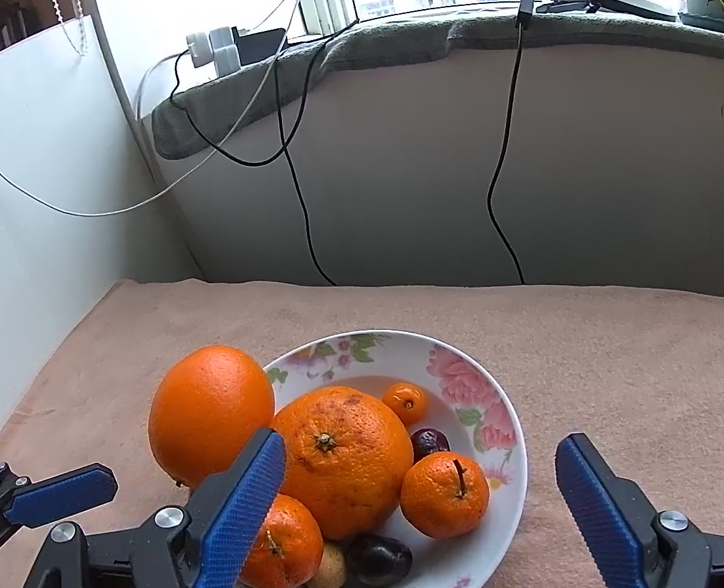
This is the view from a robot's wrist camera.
Query: What is the direct line distance between point (419,299) and point (612,444) in cm? Answer in a sentence.
Result: Point (612,444) lies at a distance from point (419,299) of about 17.8 centimetres.
Query: Camera distance of point (419,299) in cm? Answer in a sentence.
Result: The range from the camera to point (419,299) is 31.0 centimetres.
Query: Straight-line distance, point (568,423) to point (721,381) in cm? Answer in a sentence.
Result: The segment joining point (568,423) and point (721,381) has a length of 11.0 centimetres.
Query: From this vantage point, how far off is point (680,74) in cm? Answer in a sentence.
Result: The estimated depth of point (680,74) from the camera is 23.8 centimetres.
Query: how far is it point (680,74) to point (601,195)
[cm] Answer in a sentence.
Result: Taking depth into account, point (680,74) and point (601,195) are 15.2 centimetres apart.
Query: From the viewpoint of this shot, is point (721,381) under 40 centimetres away?
Result: yes
Query: What distance is point (568,423) from the camera at in cm? Answer in a sentence.
Result: Point (568,423) lies at roughly 19.5 centimetres from the camera.
Query: How much distance separates the camera from point (578,230) in cm? Answer in a sentence.
Result: Point (578,230) is at a depth of 37.3 centimetres.
